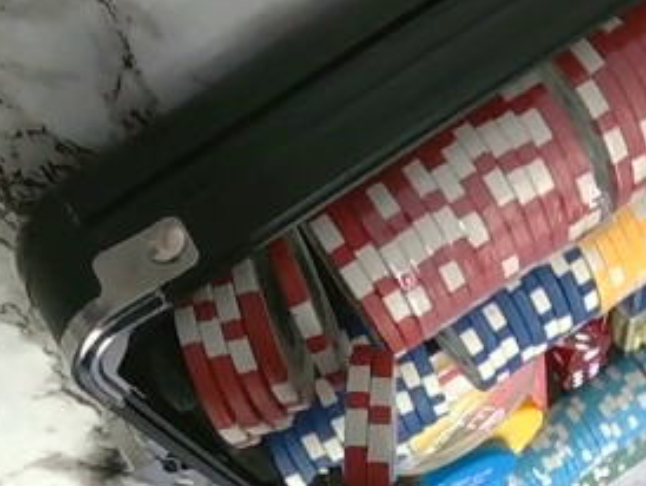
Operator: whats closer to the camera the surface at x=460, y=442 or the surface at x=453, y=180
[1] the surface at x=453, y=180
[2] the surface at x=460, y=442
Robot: 1
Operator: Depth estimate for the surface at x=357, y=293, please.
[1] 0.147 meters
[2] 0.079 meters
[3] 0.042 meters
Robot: 1
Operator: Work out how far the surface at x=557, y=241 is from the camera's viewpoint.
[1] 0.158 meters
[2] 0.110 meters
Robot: 1
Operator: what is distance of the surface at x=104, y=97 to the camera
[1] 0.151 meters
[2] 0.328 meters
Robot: 1
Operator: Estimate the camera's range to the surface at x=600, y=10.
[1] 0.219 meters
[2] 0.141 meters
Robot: 2
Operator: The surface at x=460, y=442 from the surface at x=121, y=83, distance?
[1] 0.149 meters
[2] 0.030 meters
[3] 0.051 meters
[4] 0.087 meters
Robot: 1
